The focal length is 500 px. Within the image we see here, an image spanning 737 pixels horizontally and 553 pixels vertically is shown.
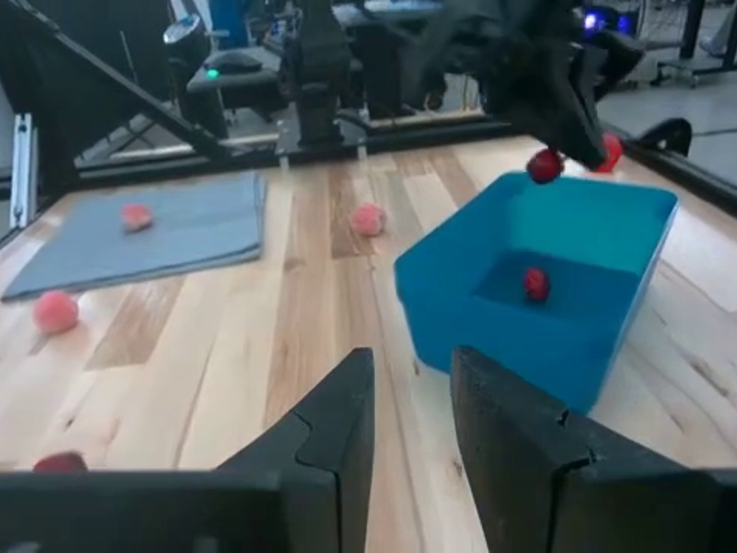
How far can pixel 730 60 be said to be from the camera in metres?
3.987

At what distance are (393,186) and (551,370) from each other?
36.5cm

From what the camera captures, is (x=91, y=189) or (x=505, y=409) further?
(x=91, y=189)

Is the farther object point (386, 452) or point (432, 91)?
point (432, 91)

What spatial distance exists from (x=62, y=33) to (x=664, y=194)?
668 mm

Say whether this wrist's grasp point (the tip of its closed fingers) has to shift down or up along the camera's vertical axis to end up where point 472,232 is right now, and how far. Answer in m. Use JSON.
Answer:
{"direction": "up", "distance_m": 0.051}

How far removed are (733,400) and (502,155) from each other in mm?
432

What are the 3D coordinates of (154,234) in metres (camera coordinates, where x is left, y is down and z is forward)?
(0.225, -0.044, 0.519)

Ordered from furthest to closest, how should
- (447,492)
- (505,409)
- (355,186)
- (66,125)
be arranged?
1. (66,125)
2. (355,186)
3. (447,492)
4. (505,409)

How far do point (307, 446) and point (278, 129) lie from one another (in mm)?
734

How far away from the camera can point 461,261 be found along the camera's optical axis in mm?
358

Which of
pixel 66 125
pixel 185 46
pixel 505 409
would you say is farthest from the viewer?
pixel 185 46

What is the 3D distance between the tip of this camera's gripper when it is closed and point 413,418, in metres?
0.181

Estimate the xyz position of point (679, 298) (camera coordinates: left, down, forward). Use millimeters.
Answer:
(-219, 16, 349)

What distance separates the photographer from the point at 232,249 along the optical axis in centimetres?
47.0

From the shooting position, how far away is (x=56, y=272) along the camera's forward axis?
1.520 feet

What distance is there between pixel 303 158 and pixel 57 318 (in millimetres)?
385

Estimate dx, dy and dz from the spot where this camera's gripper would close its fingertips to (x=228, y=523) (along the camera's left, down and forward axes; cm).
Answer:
(2.0, -0.2, -7.4)

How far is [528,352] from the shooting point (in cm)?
25.5

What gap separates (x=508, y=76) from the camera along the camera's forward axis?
0.305 m

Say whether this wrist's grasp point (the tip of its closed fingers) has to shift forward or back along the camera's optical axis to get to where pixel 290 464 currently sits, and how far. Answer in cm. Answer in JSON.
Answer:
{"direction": "back", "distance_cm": 5.1}

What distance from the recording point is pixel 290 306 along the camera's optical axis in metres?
0.386

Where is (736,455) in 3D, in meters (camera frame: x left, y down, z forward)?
(-0.179, 0.087, 0.240)

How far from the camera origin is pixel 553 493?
0.061m

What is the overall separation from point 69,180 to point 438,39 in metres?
0.592

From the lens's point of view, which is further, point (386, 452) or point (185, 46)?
point (185, 46)

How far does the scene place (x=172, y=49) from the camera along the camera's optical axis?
148.5cm
